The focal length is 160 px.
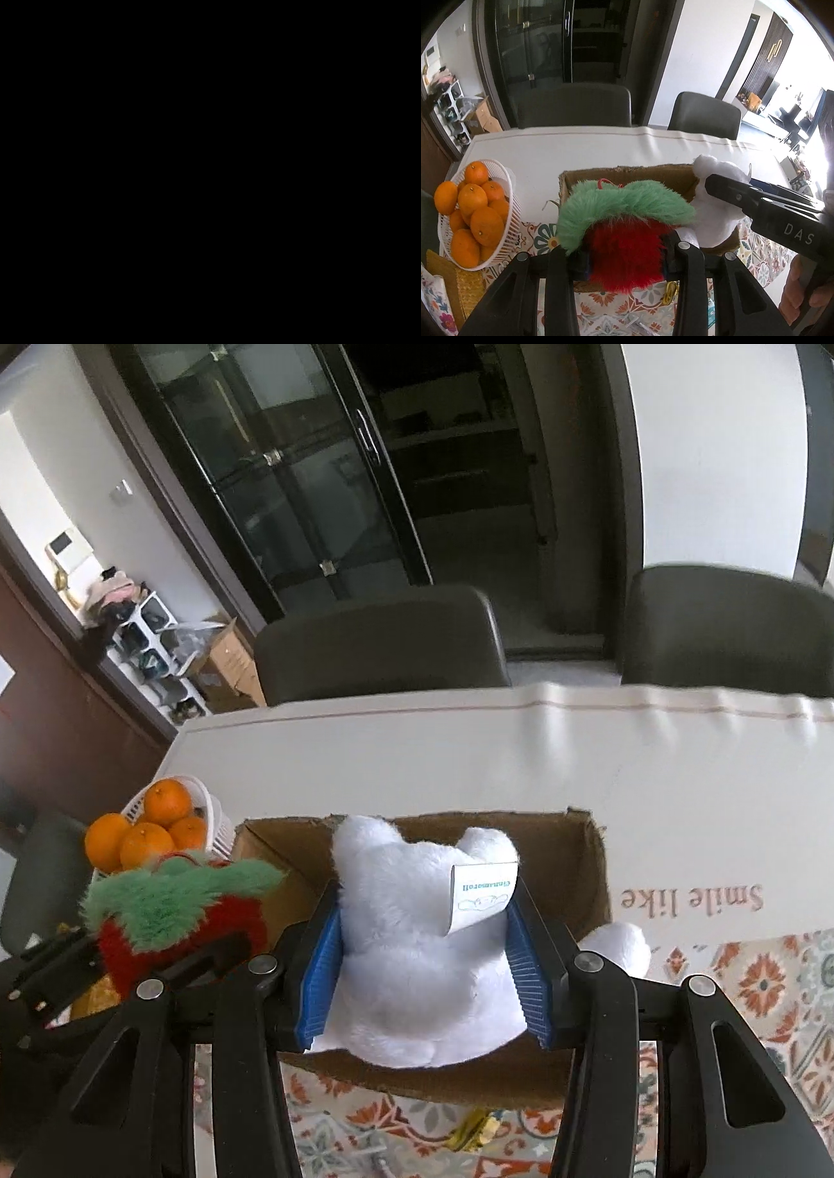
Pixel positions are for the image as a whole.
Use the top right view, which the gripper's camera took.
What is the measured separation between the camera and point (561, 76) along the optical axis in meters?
1.07

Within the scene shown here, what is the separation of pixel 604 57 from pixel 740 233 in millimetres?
3132

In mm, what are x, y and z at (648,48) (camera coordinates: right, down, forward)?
(194, -1092, 1033)

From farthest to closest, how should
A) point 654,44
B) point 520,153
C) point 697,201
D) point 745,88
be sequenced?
point 745,88 > point 654,44 > point 520,153 > point 697,201

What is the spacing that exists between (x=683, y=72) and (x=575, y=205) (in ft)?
4.55

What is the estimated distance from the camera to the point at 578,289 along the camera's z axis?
126 millimetres

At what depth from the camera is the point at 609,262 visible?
0.07 metres

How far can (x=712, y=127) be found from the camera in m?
0.57

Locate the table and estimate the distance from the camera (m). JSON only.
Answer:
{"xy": [576, 150], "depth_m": 0.413}

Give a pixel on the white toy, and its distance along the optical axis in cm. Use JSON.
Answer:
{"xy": [715, 220], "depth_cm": 11.9}

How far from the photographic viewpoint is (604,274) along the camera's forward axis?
0.223 feet

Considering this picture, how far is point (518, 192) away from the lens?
0.32 meters

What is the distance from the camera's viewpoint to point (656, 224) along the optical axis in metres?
0.08

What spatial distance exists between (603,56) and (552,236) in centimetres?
306.2

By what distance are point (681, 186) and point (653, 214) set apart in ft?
0.73

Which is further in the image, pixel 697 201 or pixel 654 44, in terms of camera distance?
pixel 654 44

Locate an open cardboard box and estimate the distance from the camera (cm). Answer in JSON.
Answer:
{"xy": [627, 176], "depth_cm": 22.1}

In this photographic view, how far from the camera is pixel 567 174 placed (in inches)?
7.76

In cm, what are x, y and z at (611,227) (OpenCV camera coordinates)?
(-0.7, 2.5, 7.4)

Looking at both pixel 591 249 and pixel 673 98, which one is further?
pixel 673 98
